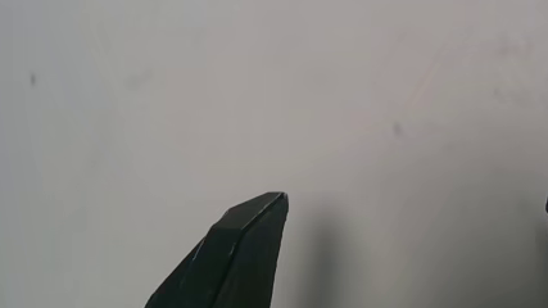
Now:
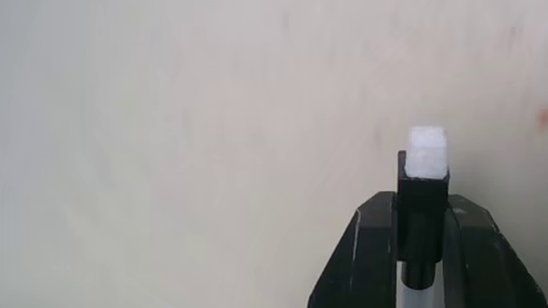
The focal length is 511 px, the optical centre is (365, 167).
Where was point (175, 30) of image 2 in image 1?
[293, 178]
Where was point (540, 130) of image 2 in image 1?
out of view
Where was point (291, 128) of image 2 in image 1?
[442, 233]
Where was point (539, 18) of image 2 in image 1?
out of view
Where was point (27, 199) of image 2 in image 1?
out of view
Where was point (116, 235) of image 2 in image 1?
out of view
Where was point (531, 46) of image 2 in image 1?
out of view
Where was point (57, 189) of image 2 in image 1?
out of view
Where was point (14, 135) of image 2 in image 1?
out of view
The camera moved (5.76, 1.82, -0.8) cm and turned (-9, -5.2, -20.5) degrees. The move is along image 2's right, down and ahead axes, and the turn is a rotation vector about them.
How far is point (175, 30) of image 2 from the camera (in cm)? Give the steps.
In image 1: (293, 178)
Lens distortion: small
Corrected for the turn = (293, 178) rotated by (9, 5.2, 20.5) degrees = (353, 81)
Disparity in x = 353 - 175 = 178 px
Pixels from centre = 353 - 365 = -12 px
Depth = (focal length × move right - pixels from centre × move ahead) / disparity = (511 × 5.76 - (-12) × (-0.8)) / 178 = (2943.36 - 9.6) / 178 = 2933.76 / 178 = 16.5 cm
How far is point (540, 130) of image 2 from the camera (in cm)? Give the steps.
In image 1: out of view, so can't triangulate
Depth ≈ 16.6 cm
